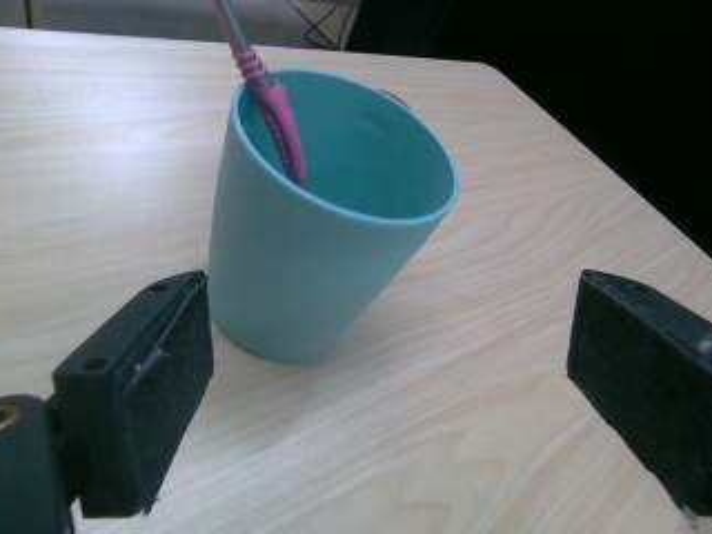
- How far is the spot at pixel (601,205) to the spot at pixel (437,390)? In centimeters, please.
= 32.1
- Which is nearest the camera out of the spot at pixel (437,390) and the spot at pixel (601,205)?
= spot at pixel (437,390)
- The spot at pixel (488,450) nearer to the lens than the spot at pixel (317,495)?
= no
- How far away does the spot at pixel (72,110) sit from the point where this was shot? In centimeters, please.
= 27.2
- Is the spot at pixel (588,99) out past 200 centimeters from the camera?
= no
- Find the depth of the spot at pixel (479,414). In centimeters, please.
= 24.5
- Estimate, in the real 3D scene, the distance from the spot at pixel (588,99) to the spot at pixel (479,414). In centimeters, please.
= 106.5
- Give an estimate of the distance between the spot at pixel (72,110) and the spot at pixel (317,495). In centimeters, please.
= 24.7
